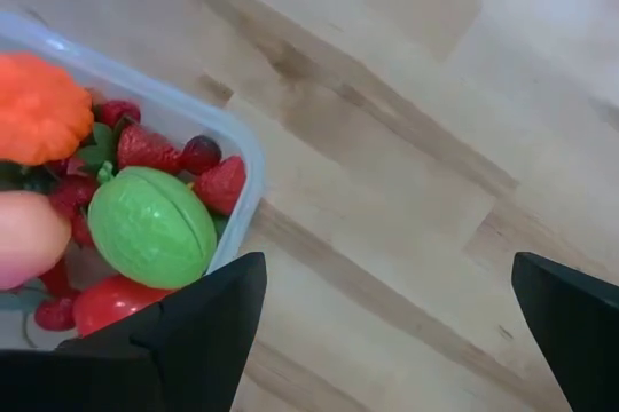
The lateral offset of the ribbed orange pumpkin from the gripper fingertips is 16.0cm left.
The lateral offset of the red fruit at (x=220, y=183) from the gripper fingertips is 9.1cm left.
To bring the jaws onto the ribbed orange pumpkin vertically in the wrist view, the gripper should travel 3.4cm up.
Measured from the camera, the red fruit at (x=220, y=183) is 20.8cm away.
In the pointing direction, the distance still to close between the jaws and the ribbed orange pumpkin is 8.2cm.
